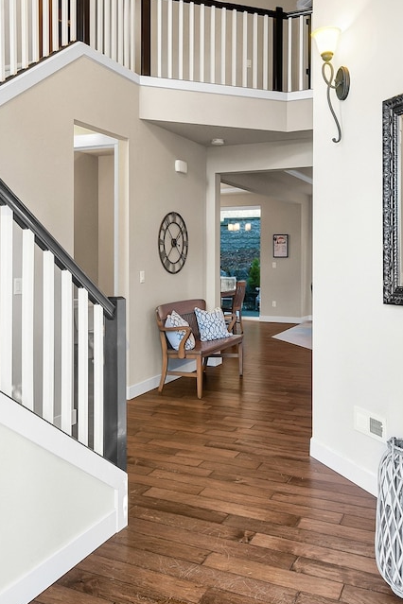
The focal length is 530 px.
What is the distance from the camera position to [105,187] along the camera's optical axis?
700cm

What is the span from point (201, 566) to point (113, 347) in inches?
39.5

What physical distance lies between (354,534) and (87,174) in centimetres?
567

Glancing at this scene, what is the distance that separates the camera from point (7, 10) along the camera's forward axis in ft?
15.6

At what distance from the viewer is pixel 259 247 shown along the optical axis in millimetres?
12690

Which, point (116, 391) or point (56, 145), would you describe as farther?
point (56, 145)

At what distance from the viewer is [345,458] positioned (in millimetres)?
3192

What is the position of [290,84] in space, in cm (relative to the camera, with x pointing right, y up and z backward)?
(97, 238, -563)

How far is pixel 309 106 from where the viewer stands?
537 cm

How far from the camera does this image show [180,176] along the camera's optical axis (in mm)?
5850

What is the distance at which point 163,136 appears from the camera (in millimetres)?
5450

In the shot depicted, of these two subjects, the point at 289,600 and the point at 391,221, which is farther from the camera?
the point at 391,221

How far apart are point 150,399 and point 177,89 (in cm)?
297

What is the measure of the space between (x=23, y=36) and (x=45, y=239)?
220 cm

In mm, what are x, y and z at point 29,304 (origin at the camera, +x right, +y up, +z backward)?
(-656, -7, -2079)

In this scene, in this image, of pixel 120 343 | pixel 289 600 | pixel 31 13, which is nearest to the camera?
pixel 289 600

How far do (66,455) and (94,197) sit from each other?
527 centimetres

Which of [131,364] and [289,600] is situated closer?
[289,600]

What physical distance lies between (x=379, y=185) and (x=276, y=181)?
5960mm

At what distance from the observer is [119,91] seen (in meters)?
4.67

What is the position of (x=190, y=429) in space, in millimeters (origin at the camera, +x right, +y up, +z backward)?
(-79, -952, -4116)

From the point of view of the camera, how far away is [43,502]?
2.14 metres

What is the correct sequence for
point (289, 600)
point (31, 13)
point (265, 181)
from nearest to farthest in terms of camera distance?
point (289, 600) → point (31, 13) → point (265, 181)
